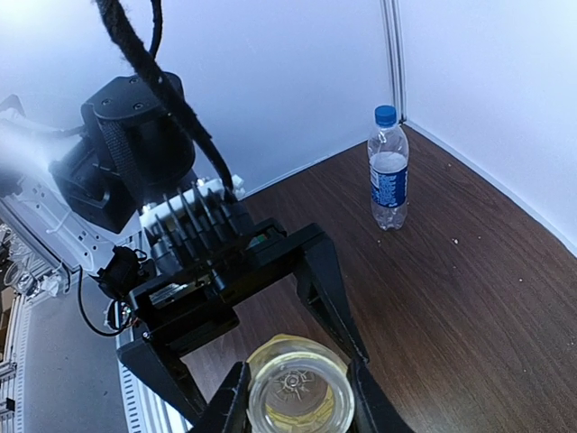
The blue-capped bottle near [388, 142] measures 6 centimetres across.
